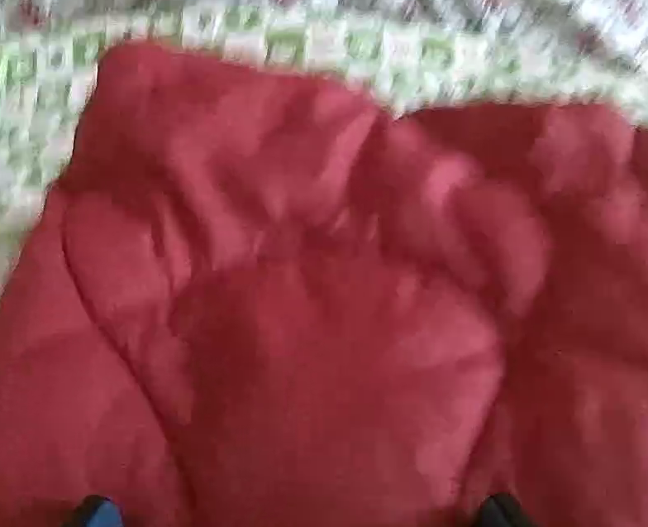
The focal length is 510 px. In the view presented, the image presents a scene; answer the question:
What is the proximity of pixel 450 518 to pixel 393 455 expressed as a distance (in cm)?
2.0

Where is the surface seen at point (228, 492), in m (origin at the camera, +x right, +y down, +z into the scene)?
(-0.022, 0.052, 0.107)

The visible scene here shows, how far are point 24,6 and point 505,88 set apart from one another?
1.765ft

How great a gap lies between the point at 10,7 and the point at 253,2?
0.277m

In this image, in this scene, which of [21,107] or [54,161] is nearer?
[54,161]

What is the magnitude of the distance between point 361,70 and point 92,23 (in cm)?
29.4

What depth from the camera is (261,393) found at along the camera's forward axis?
123mm

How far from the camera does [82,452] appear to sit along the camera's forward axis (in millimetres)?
110

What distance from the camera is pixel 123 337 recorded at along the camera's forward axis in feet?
0.454

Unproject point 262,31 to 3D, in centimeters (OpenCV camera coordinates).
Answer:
(-6.0, -24.4, 49.0)

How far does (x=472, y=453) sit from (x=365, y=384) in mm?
33

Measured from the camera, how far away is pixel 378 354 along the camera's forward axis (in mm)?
134

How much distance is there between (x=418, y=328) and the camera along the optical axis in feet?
0.465

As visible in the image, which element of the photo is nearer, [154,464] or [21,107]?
[154,464]

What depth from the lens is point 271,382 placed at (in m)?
0.125

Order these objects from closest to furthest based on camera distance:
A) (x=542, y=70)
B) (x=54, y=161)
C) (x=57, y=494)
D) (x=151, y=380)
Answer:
(x=57, y=494) < (x=151, y=380) < (x=54, y=161) < (x=542, y=70)

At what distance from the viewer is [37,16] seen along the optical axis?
0.466 metres

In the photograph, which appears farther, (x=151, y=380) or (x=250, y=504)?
(x=151, y=380)

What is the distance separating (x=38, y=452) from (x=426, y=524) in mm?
97

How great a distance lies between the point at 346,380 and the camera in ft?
0.415

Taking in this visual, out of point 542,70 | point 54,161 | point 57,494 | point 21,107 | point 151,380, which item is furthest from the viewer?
point 542,70

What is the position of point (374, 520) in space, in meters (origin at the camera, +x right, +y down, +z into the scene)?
(0.012, 0.056, 0.102)

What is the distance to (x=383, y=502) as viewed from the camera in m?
0.105
